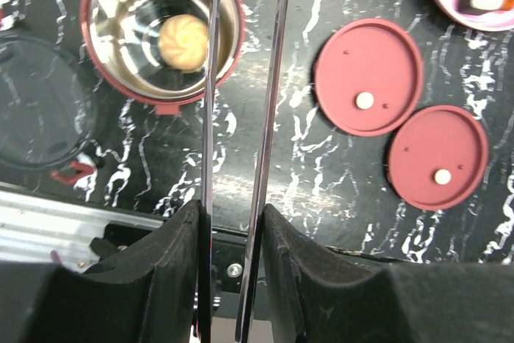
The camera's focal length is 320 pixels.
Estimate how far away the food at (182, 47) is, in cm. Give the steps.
True span ≈ 5.9 cm
Edges: (181, 70), (184, 14)
Span in the image = √((184 - 181)² + (70 - 14)²) = 56 px
Distance = focal length · true span / span in the image = 320 · 5.9 / 56 = 33.7 cm
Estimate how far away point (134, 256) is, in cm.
8.2
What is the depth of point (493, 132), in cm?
45.0
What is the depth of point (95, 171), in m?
0.396
